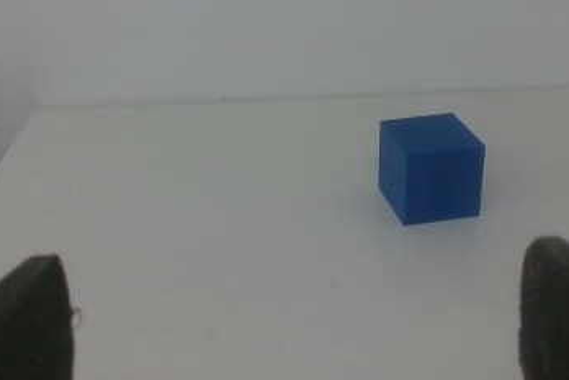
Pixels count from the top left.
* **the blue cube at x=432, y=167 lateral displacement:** right: 4 in
